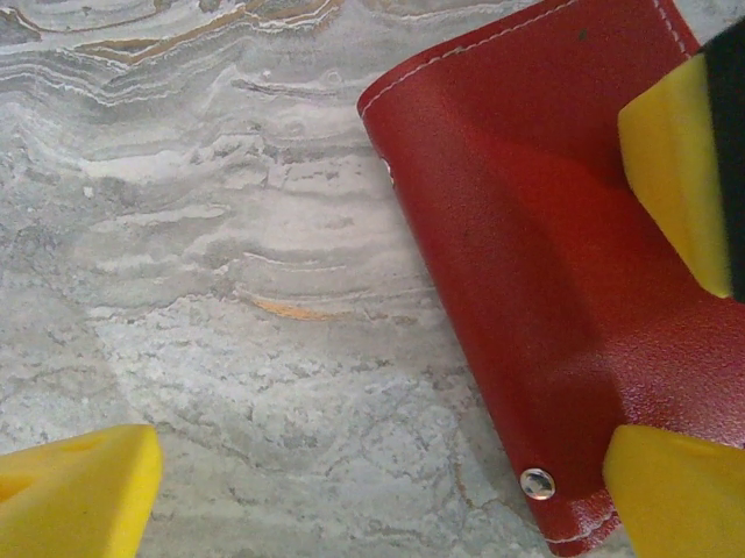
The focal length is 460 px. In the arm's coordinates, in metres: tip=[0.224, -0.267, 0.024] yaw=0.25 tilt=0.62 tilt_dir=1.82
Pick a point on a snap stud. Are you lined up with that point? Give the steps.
Snap stud: at (537, 483)
Where the gripper would land, going straight down: (384, 442)
Error right in the image ≈ 0.031 m
Error up in the image ≈ -0.007 m
Image right, in the arm's axes = (cos(yaw), sin(yaw)) = (cos(0.25), sin(0.25)) = (0.969, 0.247)
Image up, in the arm's axes = (-sin(yaw), cos(yaw)) = (-0.247, 0.969)
Move = error right × image right + error up × image up = 0.031 × (0.969, 0.247) + (-0.007) × (-0.247, 0.969) = (0.032, 0.001) m
Target = tip + move = (0.224, -0.267) + (0.032, 0.001) = (0.256, -0.266) m
Length of the move = √(0.032² + 0.001²) = 0.032 m
Lined up (within 0.02 m)? 0.032 ≥ 0.02, so no
